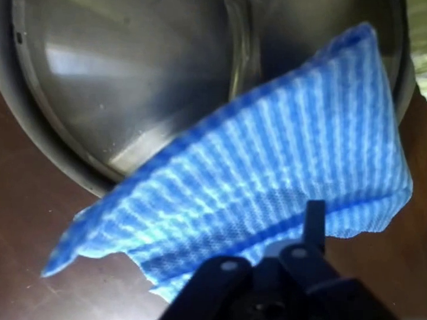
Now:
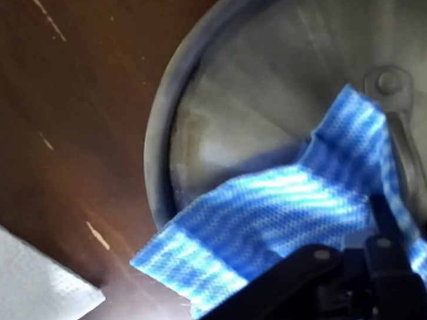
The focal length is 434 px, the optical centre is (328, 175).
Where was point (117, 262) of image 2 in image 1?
out of view
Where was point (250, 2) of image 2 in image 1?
out of view
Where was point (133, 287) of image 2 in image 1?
[1, 258]
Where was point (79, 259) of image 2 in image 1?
out of view
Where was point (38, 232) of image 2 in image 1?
out of view
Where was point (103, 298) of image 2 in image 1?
out of view
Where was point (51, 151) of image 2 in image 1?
out of view
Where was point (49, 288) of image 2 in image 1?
out of view
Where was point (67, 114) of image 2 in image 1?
out of view
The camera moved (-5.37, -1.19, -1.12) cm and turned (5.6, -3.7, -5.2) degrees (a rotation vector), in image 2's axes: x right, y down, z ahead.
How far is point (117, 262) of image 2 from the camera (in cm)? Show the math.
In image 1: out of view, so can't triangulate
Estimated depth ≈ 24.6 cm
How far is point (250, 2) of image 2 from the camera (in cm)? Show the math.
In image 1: out of view, so can't triangulate
Estimated depth ≈ 18.5 cm
